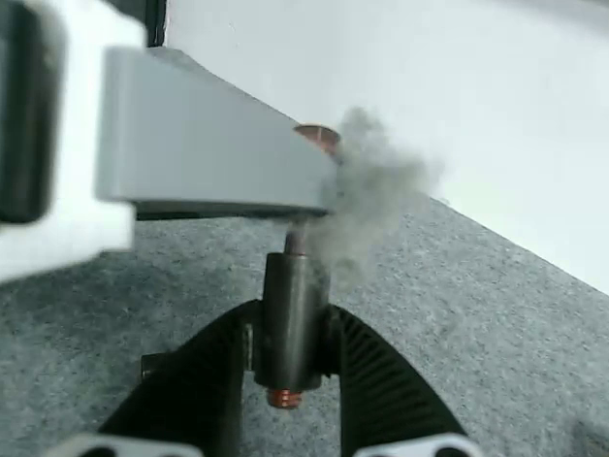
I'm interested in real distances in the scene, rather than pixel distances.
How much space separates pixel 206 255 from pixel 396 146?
0.279 meters

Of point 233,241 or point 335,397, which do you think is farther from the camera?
point 233,241

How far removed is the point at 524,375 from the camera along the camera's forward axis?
0.970ft

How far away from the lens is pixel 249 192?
0.307ft

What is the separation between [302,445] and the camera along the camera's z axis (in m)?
0.217

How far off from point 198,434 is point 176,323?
0.626 feet

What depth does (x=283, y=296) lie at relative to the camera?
0.120m

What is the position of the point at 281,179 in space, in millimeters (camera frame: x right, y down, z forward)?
(-5, -12, 104)

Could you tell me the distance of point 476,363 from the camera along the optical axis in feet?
0.966

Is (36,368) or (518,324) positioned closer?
(36,368)

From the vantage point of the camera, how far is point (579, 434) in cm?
26.4

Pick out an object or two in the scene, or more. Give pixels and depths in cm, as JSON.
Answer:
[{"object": "black sleeve", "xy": [289, 311], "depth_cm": 11.9}]

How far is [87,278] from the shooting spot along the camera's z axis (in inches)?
10.72

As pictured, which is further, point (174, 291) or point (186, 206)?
point (174, 291)

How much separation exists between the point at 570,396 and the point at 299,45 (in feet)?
1.528

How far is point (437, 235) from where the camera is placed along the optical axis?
430mm

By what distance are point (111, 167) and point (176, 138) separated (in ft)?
0.042

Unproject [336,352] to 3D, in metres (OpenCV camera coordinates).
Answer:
(0.008, 0.033, 0.117)
